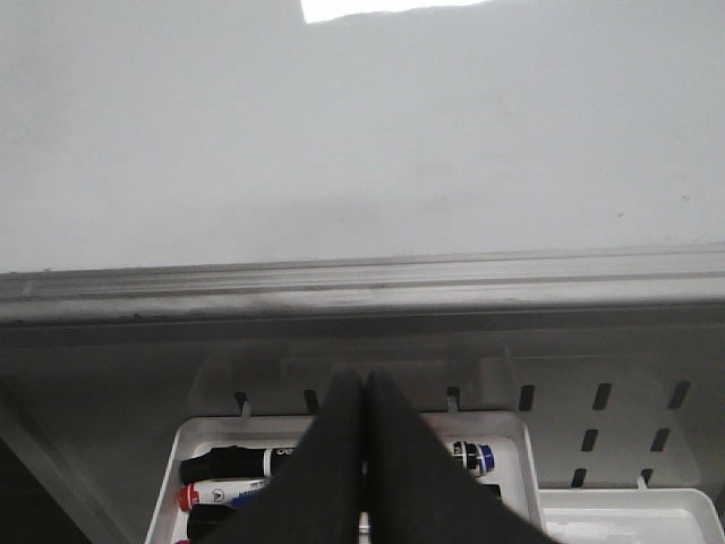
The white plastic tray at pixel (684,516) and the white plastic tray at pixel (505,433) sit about 140 millimeters from each other.
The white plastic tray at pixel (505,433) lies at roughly 310 millimeters from the camera.
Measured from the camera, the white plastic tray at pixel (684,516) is 346 millimeters away.
